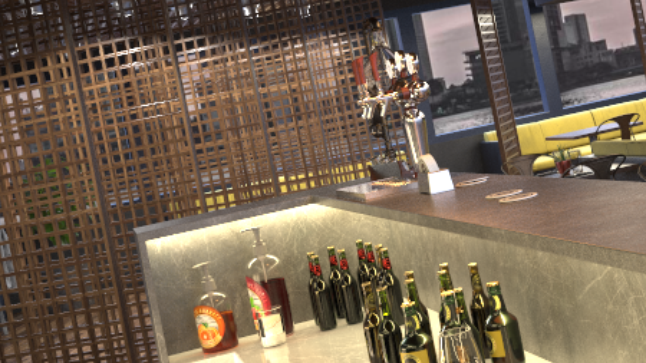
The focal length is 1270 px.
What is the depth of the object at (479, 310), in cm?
344.6
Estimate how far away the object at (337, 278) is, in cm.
452.4
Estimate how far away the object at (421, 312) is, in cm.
353.2
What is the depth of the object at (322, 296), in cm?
434.6
